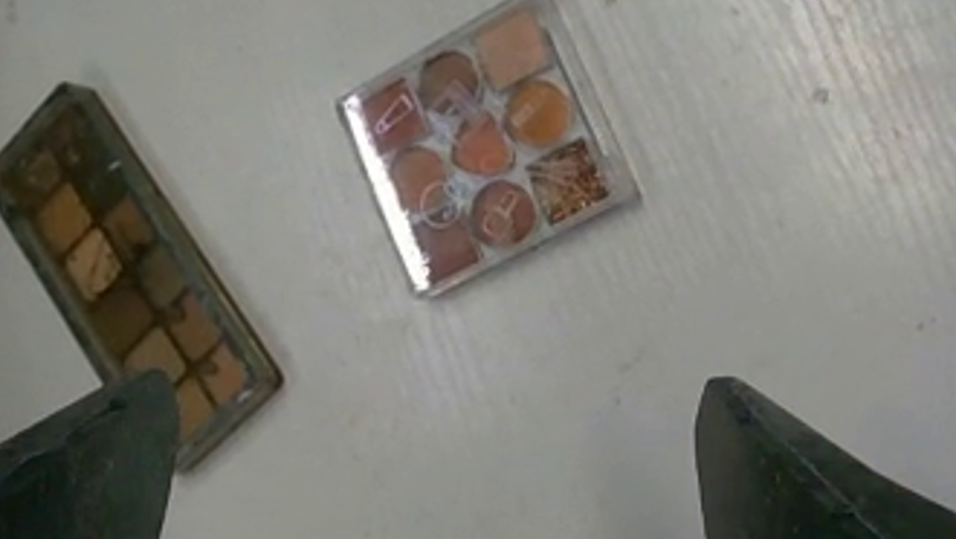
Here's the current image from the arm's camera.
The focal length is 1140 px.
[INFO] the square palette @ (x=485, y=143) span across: 0.07 metres
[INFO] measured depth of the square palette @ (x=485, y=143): 0.32 metres
